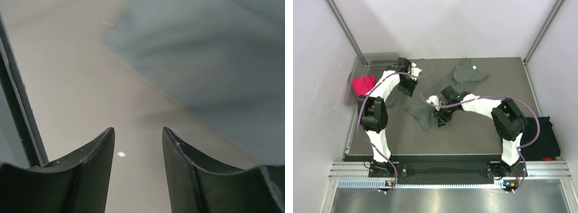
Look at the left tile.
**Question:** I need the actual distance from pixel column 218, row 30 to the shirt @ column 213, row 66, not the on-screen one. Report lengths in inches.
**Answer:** around 1.1 in

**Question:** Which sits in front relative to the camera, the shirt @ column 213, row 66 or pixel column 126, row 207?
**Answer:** the shirt @ column 213, row 66

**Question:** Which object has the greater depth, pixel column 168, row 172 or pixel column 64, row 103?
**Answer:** pixel column 64, row 103

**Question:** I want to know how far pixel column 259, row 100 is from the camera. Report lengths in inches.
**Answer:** around 5.6 in

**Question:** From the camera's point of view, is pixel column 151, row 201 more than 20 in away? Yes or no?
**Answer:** no

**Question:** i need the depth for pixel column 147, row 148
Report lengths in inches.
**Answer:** around 7.4 in

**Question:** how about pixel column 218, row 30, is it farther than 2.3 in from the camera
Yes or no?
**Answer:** yes

